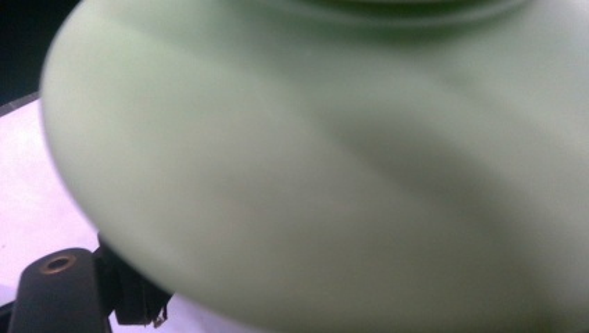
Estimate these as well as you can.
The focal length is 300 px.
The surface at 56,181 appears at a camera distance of 11.2 in.
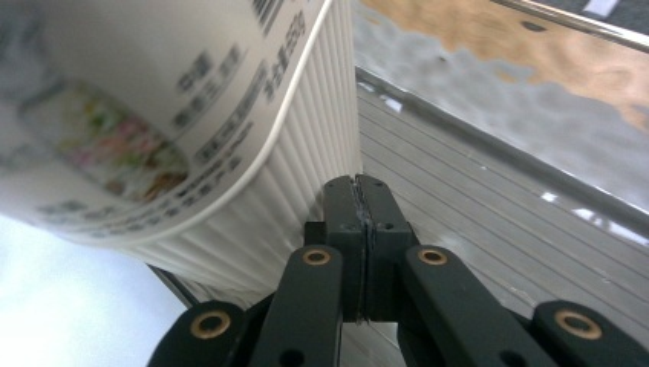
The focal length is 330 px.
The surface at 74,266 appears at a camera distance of 7.3 in.
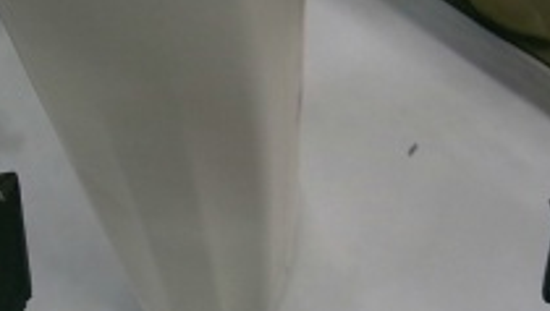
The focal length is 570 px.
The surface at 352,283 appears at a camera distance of 7.7 in.
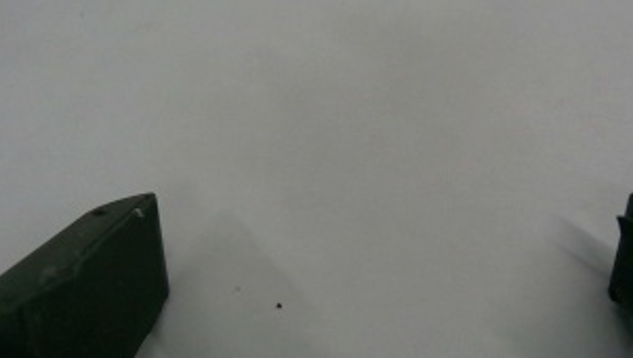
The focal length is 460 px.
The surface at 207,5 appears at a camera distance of 5.3 in.
